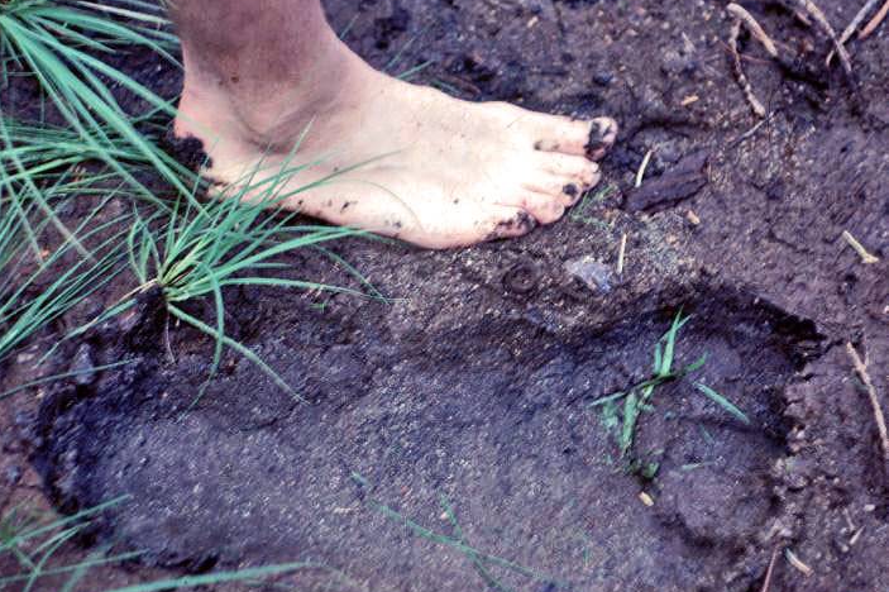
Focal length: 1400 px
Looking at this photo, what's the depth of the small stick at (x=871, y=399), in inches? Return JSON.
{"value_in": 32.0}
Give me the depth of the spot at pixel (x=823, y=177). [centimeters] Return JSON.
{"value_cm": 88.4}
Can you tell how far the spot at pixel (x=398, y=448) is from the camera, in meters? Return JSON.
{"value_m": 0.831}
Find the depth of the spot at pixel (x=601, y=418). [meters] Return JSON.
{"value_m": 0.845}
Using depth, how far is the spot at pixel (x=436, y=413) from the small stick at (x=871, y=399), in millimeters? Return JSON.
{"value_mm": 253}
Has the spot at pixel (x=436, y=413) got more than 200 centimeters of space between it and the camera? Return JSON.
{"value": false}
